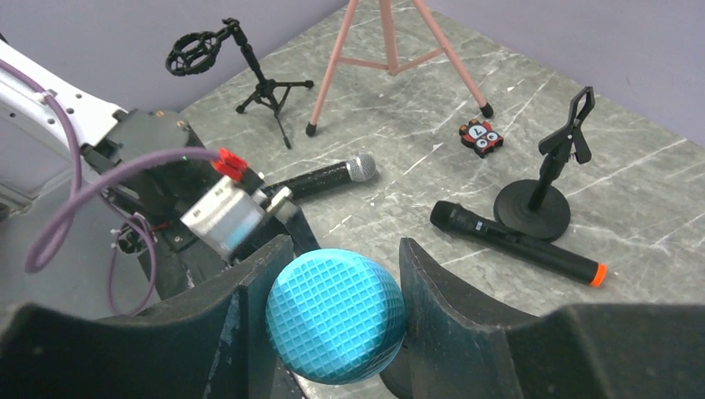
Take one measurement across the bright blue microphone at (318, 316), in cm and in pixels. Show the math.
Actual span ≈ 4.2 cm
Edge pixels: (266, 316), (405, 316)
Span in pixels = 405 - 266 = 139 px
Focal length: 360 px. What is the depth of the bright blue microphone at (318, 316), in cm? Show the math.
Distance from the camera = focal length · actual span / span in pixels = 360 · 4.2 / 139 = 10.9 cm
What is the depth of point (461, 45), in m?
0.79
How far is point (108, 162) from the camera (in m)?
0.33
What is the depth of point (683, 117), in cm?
56.6
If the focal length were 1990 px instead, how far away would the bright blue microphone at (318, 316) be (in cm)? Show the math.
Distance from the camera = focal length · actual span / span in pixels = 1990 · 4.2 / 139 = 60.1 cm
